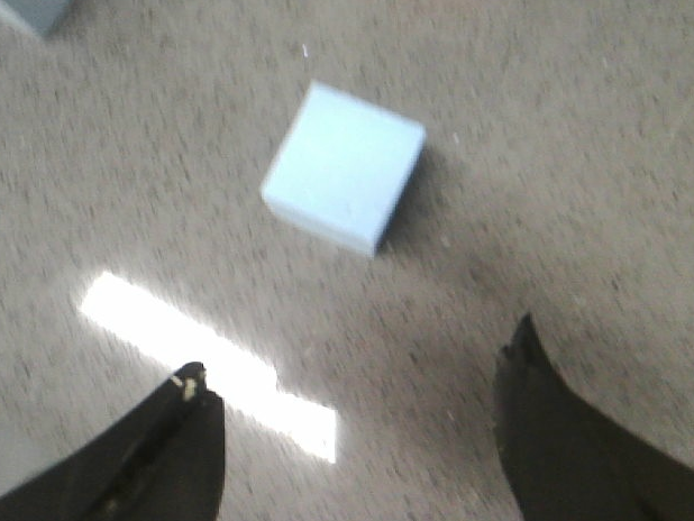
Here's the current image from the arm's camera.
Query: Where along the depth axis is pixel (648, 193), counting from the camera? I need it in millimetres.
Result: around 315 millimetres
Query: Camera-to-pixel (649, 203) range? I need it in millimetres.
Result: around 314 millimetres
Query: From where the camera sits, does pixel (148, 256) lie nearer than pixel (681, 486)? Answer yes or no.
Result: no
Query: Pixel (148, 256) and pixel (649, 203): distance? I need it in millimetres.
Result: around 283 millimetres
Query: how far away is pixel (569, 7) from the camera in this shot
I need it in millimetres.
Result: around 329 millimetres
